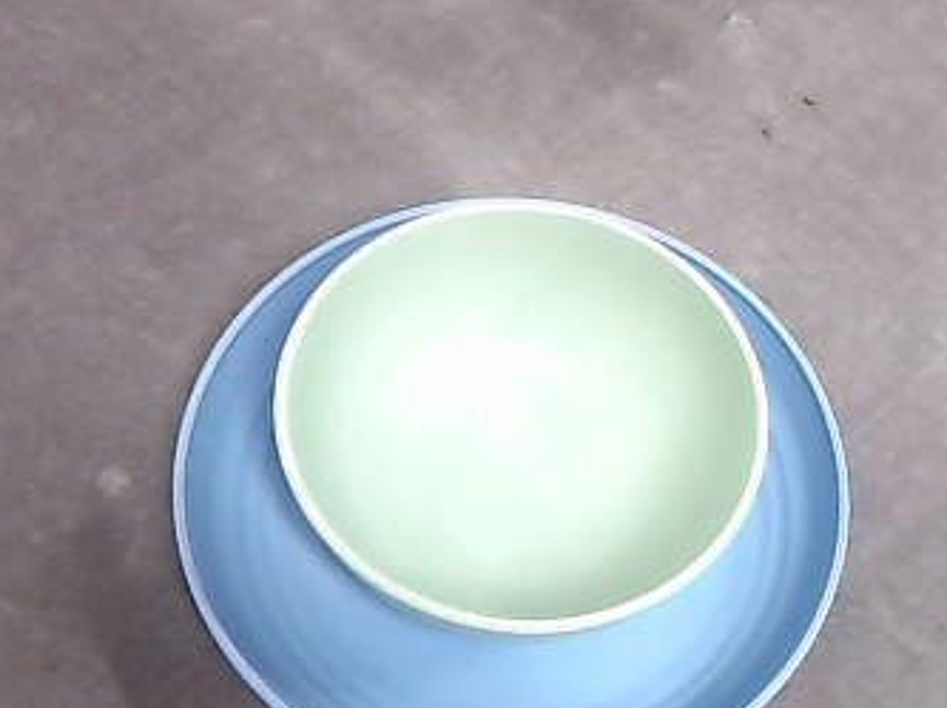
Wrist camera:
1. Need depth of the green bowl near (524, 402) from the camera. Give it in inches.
16.4 in.
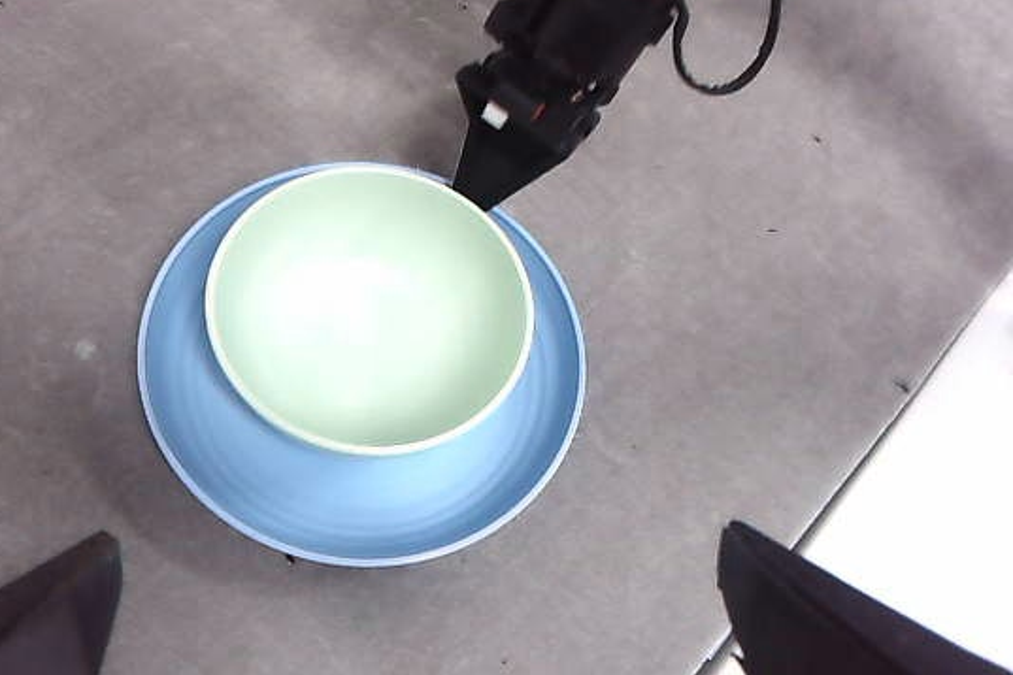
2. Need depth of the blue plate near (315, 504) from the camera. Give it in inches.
14.2 in.
